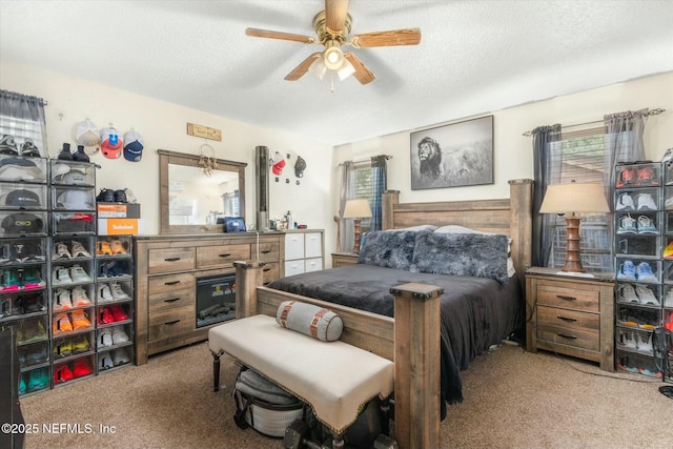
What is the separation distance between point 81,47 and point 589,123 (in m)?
4.37

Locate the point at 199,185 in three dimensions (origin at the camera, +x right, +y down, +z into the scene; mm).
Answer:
(-1603, -455, 3617)

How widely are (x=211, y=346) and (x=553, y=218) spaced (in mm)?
3296

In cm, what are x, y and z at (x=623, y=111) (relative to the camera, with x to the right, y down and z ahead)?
(258, -101, 279)

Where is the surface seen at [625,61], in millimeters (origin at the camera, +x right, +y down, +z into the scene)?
(2283, -1289, 2449)

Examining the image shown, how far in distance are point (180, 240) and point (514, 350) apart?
11.1 ft

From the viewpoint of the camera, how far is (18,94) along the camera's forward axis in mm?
2477

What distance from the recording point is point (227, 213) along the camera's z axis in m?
3.85

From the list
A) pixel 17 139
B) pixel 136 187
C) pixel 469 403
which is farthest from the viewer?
pixel 136 187

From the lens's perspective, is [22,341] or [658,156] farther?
[658,156]

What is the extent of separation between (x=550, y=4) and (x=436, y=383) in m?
2.24

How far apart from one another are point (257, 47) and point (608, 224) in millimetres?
3417

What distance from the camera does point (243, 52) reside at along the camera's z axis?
7.73 ft

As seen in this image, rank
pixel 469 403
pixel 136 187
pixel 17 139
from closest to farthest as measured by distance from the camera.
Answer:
pixel 469 403 < pixel 17 139 < pixel 136 187

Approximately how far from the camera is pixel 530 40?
2180 mm

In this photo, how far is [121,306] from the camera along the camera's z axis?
2818mm

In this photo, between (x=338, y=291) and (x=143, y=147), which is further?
(x=143, y=147)

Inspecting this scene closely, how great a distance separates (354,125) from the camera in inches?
162

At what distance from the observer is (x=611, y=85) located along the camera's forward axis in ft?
9.37

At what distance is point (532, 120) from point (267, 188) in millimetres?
3206

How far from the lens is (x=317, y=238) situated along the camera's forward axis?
177 inches

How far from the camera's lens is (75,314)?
2537 mm
